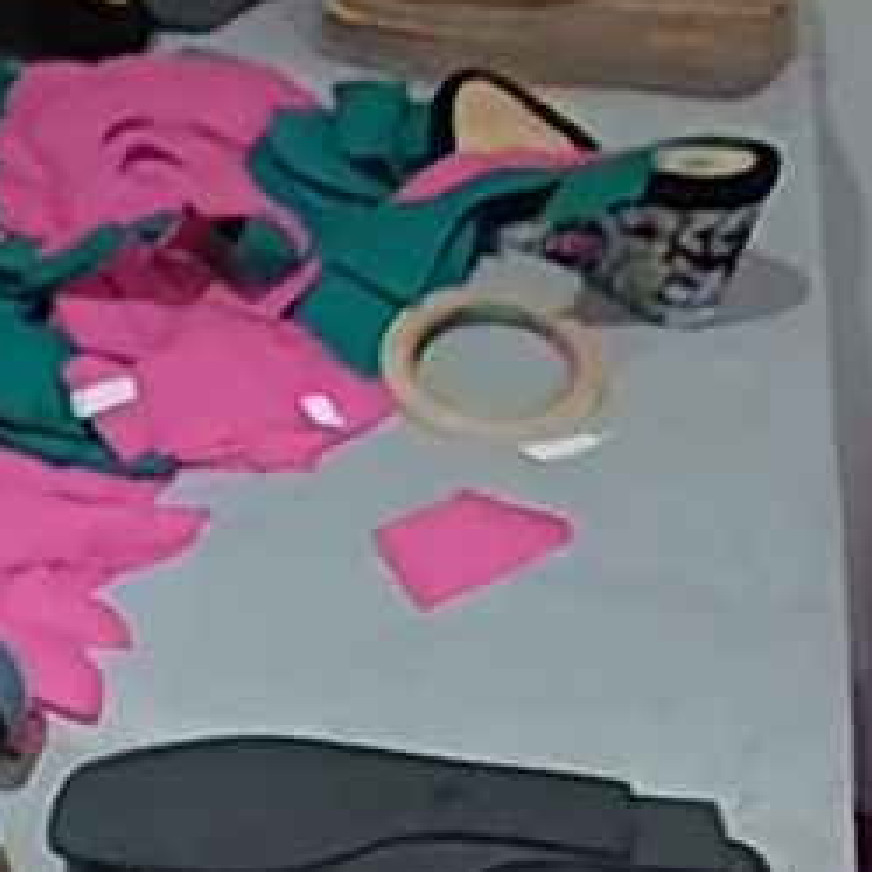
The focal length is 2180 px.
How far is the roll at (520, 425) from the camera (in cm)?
100.8
